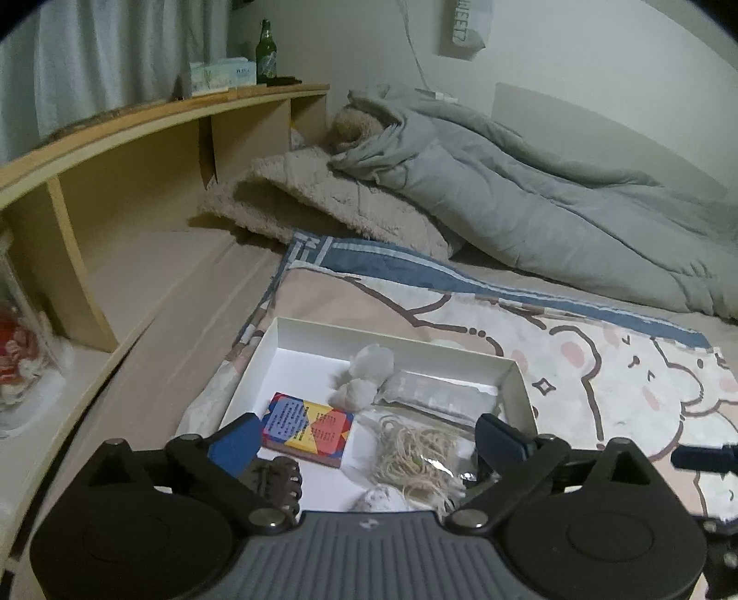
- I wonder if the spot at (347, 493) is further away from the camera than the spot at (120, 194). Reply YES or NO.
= NO.
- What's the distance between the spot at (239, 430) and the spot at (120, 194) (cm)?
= 75.4
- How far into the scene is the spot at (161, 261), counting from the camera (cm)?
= 55.6
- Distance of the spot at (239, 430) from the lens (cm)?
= 11.6
